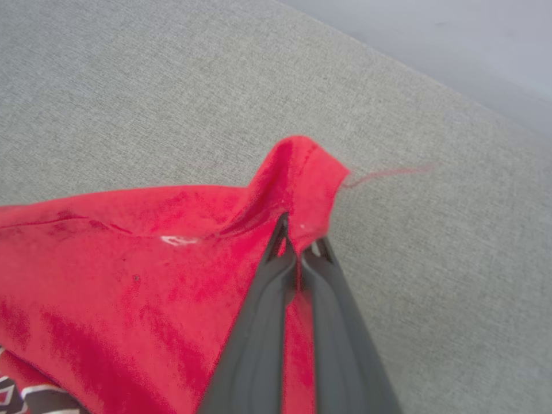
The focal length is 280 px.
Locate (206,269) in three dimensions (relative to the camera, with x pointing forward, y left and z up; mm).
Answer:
(165, 40, -36)

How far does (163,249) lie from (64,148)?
10.2 cm

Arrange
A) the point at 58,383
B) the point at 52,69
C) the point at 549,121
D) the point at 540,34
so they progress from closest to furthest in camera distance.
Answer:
the point at 58,383 < the point at 52,69 < the point at 540,34 < the point at 549,121

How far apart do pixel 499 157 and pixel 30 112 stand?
34.4cm

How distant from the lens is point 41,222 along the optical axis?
17.1 centimetres

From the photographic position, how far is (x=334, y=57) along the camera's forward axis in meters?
0.222

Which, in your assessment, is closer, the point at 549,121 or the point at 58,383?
the point at 58,383

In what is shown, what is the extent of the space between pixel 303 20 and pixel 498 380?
29.8 centimetres

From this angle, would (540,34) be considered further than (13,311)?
Yes

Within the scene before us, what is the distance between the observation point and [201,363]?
15.3 centimetres

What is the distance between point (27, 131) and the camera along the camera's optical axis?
0.195m

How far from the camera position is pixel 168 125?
19.7cm

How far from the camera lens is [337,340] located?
2.35 inches

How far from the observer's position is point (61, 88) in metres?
0.202

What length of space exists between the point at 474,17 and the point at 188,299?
0.406 metres

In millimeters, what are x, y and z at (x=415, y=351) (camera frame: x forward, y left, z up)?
(166, -85, -88)

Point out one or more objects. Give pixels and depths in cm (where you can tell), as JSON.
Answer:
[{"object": "garment", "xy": [297, 172]}, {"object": "pale wall", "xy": [504, 52], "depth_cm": 30.8}]

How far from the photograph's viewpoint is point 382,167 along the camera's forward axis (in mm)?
196
